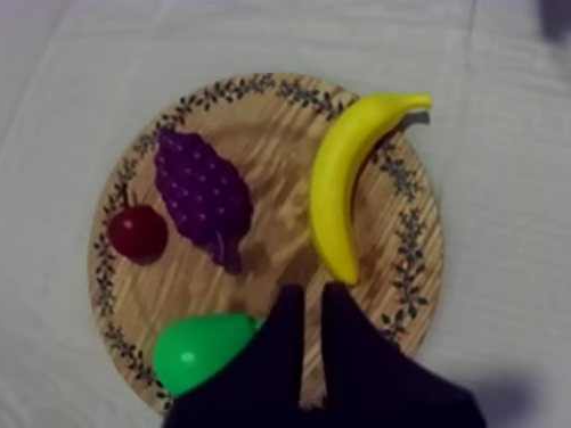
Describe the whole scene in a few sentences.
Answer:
A round wooden board with a dark leafy pattern around its rim lies on a pale cloth-like surface. On it are a yellow banana, a bunch of purple grapes, a small red fruit and a smooth green fruit. Two dark gripper fingers reach in from the bottom of the view.
The purple grapes at pixel column 204, row 194 — depth, in centimeters? Use a full sentence.
Answer:
The distance from the camera to the purple grapes at pixel column 204, row 194 is 34.3 cm.
Range to the yellow banana at pixel column 340, row 182, in centimeters? Use a full sentence.
Answer:
The yellow banana at pixel column 340, row 182 appears at a camera distance of 33.2 cm.
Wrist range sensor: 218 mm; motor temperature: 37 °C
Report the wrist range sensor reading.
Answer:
The wrist range sensor reads 218 mm.
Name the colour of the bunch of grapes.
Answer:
The bunch of grapes is purple.
is the round wooden board at pixel column 414, row 273 nearer to camera compared to the small red fruit at pixel column 137, row 231
Answer:
Yep.
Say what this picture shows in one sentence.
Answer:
The picture shows several toy-like fruits on a round, pattern-edged wooden board, with a dark gripper in the foreground.
